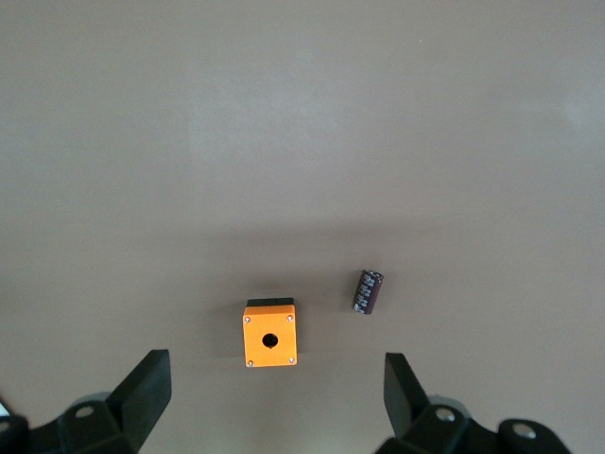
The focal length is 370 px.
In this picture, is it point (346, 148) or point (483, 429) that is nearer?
point (483, 429)

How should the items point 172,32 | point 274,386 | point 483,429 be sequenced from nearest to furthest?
point 483,429, point 172,32, point 274,386

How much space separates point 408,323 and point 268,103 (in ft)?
1.304

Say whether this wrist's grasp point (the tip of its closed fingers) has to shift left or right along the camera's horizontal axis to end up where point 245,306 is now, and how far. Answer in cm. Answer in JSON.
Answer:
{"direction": "left", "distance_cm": 8.1}

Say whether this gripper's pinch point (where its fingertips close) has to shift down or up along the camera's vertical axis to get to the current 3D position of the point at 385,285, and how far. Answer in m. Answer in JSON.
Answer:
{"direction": "down", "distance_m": 0.028}

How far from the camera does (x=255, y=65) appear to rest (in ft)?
1.652

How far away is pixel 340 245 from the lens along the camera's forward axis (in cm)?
55.3

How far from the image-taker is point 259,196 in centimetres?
53.5

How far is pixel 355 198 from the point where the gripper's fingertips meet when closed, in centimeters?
40.1

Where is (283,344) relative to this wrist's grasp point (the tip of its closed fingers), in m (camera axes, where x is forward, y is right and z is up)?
(0.345, -0.019, -0.102)

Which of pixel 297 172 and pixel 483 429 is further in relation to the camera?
pixel 297 172

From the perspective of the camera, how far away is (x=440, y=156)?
0.537 meters

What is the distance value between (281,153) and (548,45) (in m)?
0.411

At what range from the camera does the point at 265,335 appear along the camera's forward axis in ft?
1.665

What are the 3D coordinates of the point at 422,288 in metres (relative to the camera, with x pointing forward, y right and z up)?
(0.571, 0.183, -0.093)

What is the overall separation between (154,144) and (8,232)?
0.824 feet

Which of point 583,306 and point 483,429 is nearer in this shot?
point 483,429

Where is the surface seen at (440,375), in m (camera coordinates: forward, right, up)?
(0.598, 0.224, -0.241)

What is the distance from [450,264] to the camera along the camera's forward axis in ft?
1.858

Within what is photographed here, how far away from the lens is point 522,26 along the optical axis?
51.1cm

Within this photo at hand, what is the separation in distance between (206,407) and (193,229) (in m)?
0.293

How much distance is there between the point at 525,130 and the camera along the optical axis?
1.758ft

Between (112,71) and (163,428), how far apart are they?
1.810ft

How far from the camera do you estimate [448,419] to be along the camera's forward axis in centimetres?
10.1

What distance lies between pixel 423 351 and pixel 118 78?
24.06 inches

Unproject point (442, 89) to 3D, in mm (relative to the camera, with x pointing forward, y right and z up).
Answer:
(520, 197, 199)

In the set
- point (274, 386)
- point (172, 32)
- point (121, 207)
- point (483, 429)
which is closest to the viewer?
point (483, 429)
